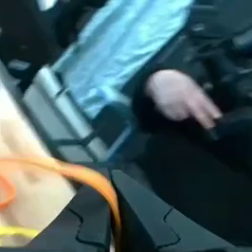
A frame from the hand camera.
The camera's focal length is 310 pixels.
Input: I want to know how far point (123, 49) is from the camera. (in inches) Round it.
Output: Depth: 86 inches.
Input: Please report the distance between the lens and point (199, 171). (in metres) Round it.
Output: Approximately 0.66 metres.
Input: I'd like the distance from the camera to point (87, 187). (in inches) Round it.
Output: Approximately 3 inches.
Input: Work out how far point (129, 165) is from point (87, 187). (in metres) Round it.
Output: ~0.64 metres
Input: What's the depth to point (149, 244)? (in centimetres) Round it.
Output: The depth is 6 centimetres.
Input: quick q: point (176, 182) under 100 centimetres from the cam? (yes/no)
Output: Yes
